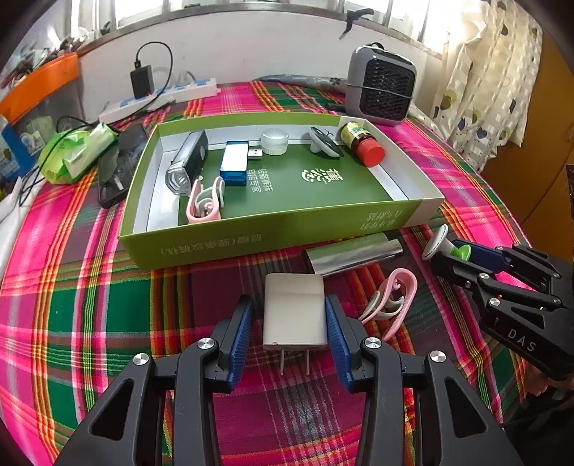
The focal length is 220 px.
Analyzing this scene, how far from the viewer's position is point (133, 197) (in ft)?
0.389

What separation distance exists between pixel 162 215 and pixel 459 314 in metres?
0.242

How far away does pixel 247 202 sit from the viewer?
16.6 centimetres

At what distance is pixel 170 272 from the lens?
0.132 meters

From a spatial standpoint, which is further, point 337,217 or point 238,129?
point 238,129

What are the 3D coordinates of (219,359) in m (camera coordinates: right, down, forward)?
(-0.025, 0.047, 0.071)

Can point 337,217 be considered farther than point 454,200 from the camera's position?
No

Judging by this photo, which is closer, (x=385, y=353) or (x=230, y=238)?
(x=385, y=353)

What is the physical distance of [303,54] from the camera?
16.39 inches

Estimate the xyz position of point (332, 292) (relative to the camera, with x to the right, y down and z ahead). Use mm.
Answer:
(28, 37, 135)

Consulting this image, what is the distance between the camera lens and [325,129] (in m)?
0.236

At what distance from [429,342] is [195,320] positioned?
0.501 ft

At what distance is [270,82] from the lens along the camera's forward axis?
0.436m

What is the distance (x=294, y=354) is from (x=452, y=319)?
12.3cm

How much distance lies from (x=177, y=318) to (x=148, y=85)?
43.8 cm

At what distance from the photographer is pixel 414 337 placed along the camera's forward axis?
0.386 feet

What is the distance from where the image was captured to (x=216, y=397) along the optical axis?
0.293 feet

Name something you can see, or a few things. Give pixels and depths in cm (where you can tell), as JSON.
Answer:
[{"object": "red-capped bottle", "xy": [361, 143], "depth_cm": 21.3}, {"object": "white plug adapter", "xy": [295, 314], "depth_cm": 10.7}, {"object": "green wipes pack", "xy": [76, 154]}, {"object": "power strip", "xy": [161, 98], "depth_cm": 31.6}, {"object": "pink clip", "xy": [390, 305], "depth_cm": 12.0}, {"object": "box", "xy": [251, 243], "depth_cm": 13.0}]
